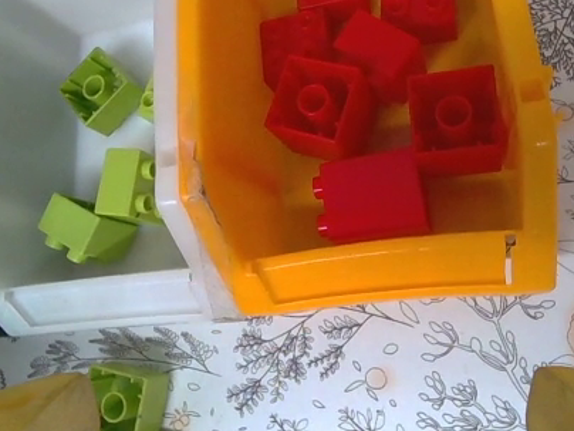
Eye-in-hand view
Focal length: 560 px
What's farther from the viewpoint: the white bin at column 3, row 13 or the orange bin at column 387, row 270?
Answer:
The white bin.
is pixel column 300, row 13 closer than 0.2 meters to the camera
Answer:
No.
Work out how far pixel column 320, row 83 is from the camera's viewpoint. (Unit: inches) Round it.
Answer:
9 inches.
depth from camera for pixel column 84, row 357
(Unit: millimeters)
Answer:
290 millimeters.
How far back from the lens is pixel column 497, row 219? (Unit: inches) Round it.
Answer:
9 inches.
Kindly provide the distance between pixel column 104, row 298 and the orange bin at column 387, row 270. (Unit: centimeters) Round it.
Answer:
12 centimeters.
